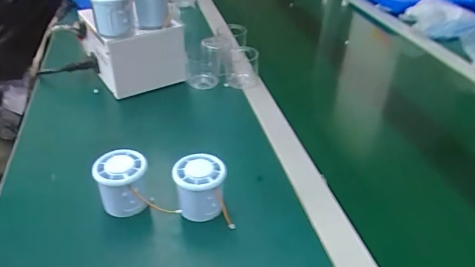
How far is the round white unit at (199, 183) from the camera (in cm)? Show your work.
Endpoints: (199, 153), (199, 222)
Physical span ≈ 7.8 cm
Span in the image = 222 - 153 = 69 px
Focal length ≈ 390 px
Depth = focal length · physical span / span in the image = 390 · 7.8 / 69 = 44.1 cm
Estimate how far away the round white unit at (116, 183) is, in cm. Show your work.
Endpoints: (119, 149), (119, 217)
Physical span ≈ 7.8 cm
Span in the image = 217 - 149 = 68 px
Depth = focal length · physical span / span in the image = 390 · 7.8 / 68 = 44.7 cm
